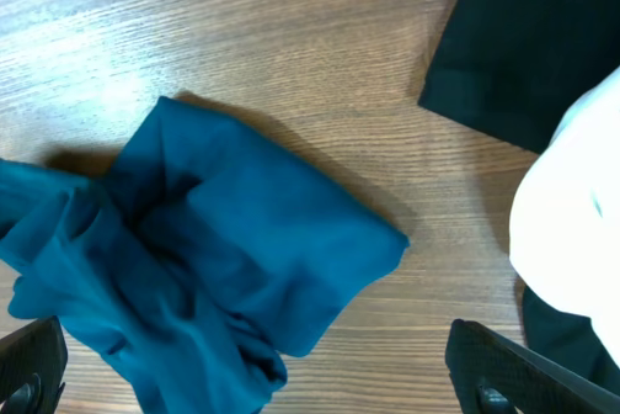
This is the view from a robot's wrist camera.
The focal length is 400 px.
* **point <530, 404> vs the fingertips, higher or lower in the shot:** lower
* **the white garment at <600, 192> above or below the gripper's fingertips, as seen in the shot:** above
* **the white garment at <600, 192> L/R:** right
